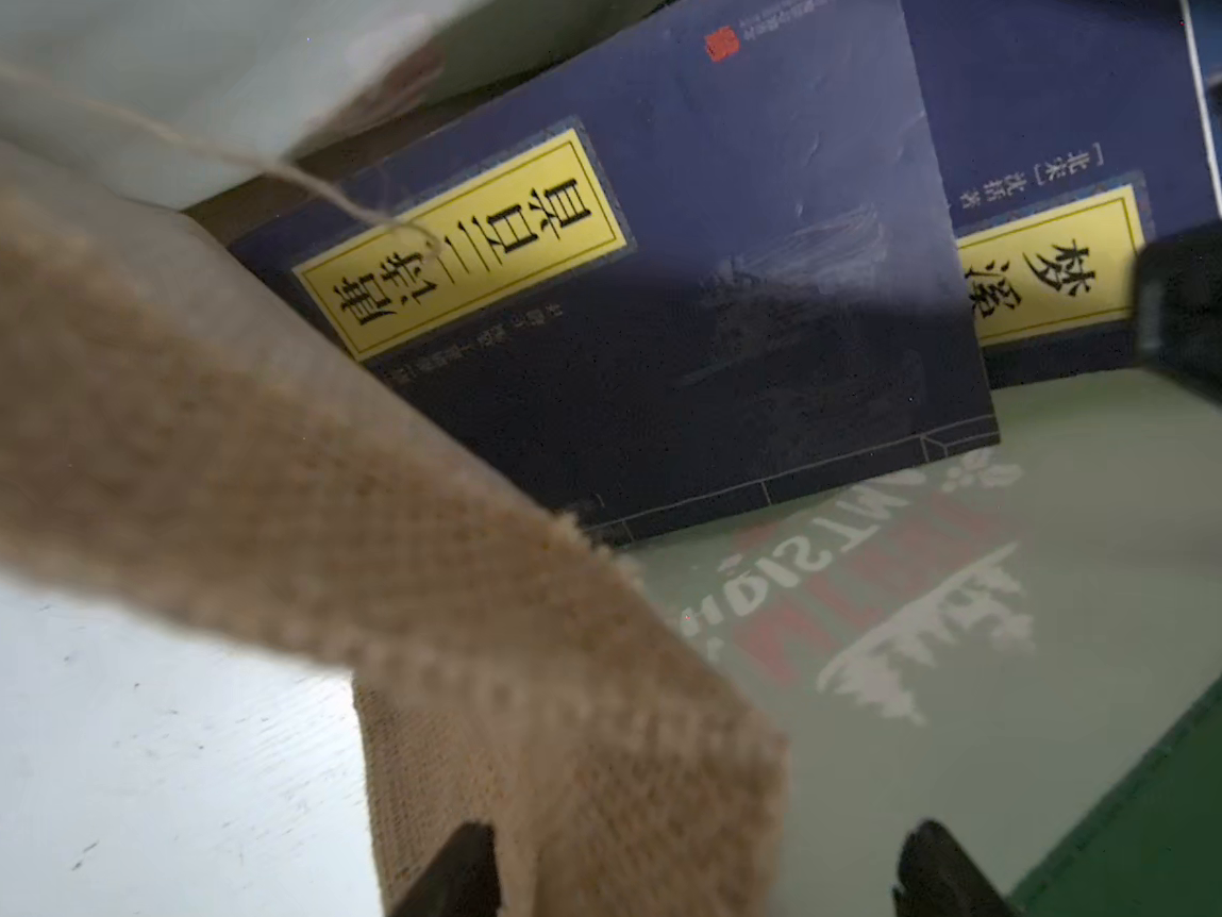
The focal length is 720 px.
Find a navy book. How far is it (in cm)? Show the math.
Location: (673, 319)
Opposite edges: (549, 71), (769, 502)
Size in pixels = sqrt((769 - 549)^2 + (502 - 71)^2) = 484 px
True size: about 12.8 cm
Depth = focal length * true size / size in pixels = 720 * 12.8 / 484 = 19.0 cm
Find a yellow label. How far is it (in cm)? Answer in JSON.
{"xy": [524, 221], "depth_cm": 19.1}
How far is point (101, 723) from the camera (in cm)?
23.2
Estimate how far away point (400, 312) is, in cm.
20.7
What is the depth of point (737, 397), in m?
0.210
